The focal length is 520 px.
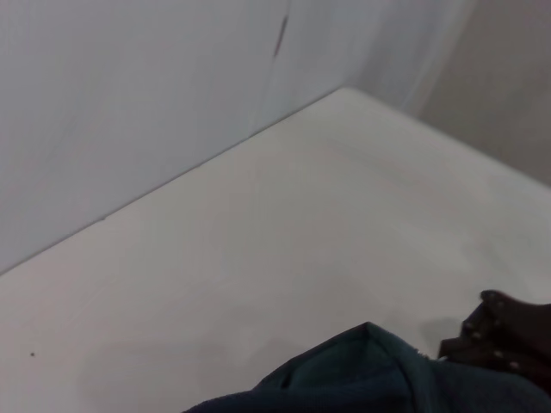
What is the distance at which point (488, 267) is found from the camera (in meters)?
0.564

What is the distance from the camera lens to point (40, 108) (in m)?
0.327

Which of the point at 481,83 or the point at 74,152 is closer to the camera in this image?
the point at 74,152

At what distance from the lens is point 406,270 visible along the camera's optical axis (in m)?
0.522

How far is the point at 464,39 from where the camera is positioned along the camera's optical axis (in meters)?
1.517

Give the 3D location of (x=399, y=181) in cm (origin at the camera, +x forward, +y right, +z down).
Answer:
(64.9, 15.9, -3.4)

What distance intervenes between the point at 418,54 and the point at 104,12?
94.5cm

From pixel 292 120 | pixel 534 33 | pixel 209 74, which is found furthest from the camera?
pixel 534 33

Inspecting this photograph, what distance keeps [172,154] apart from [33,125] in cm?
17.2

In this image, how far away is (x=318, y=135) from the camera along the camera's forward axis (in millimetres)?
676

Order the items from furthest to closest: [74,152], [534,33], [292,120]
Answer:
[534,33] > [292,120] > [74,152]

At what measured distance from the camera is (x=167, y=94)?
0.431 metres

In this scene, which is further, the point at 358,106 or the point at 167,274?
the point at 358,106

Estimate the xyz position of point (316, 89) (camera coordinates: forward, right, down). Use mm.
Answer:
(722, 64, -164)

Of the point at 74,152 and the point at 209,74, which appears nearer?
the point at 74,152

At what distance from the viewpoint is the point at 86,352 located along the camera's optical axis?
14.22 inches

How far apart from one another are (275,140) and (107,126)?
27.7 centimetres

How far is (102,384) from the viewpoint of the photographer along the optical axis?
34.8cm

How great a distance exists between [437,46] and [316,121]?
0.719m

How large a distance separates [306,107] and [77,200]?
39.6 centimetres

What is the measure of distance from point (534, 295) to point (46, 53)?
502 mm

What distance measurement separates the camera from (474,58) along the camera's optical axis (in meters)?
1.527

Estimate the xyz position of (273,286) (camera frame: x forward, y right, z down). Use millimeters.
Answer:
(456, 3, 68)
